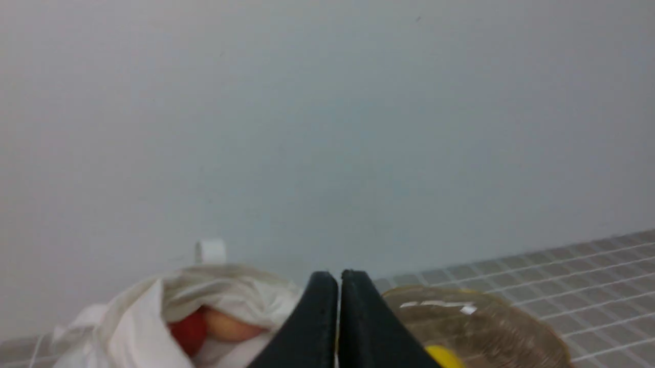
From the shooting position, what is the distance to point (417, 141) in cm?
64.2

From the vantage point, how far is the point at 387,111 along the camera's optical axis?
612 millimetres

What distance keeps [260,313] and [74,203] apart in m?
0.256

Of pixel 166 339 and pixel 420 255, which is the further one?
pixel 420 255

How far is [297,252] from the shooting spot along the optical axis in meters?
0.643

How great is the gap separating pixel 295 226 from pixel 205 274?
6.42 inches

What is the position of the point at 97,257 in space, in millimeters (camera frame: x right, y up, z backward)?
(-285, -83, -570)

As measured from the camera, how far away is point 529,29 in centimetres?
63.9

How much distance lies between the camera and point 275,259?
0.637 metres

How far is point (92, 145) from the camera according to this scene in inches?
20.59

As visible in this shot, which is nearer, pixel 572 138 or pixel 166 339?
pixel 166 339

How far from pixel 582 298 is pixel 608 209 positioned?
219mm

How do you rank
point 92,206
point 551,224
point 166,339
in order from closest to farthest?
point 166,339, point 92,206, point 551,224

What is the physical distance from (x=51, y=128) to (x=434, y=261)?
0.544m

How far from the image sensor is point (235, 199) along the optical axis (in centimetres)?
59.1

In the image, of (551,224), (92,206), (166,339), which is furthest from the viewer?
(551,224)

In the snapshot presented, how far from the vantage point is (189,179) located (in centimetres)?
56.6

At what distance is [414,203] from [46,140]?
47.1 centimetres

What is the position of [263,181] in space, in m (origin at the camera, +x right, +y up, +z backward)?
(-0.085, 0.010, -0.594)

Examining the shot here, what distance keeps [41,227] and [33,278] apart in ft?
0.223

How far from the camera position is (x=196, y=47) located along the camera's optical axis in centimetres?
51.7

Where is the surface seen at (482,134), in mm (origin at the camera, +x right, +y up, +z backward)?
(221, 81, -671)

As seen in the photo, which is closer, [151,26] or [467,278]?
[151,26]
